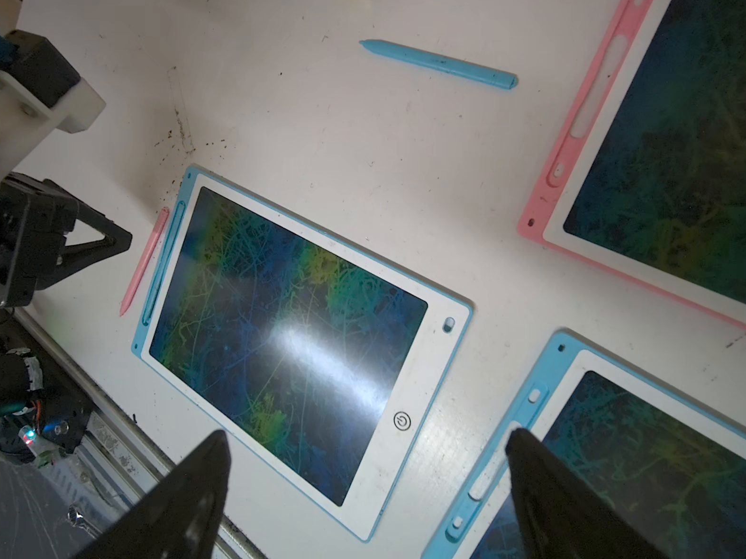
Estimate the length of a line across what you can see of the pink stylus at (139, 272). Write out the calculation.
True size ≈ 12.4 cm
Edges: (121, 316), (167, 207)
Apparent size = √((167 − 121)² + (316 − 207)²) = 118 px
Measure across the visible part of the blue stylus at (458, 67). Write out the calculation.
True size ≈ 12.1 cm
Edges: (360, 41), (516, 83)
Apparent size = √((516 − 360)² + (83 − 41)²) = 162 px
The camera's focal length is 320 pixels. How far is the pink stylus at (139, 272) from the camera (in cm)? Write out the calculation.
Depth = focal length × true size ÷ apparent size = 320 × 12.4 ÷ 118 = 33.6 cm
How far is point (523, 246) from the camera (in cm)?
21.2
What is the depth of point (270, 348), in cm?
27.4
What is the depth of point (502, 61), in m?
0.22
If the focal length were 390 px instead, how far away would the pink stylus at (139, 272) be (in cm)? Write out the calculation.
Depth = focal length × true size ÷ apparent size = 390 × 12.4 ÷ 118 = 41.0 cm
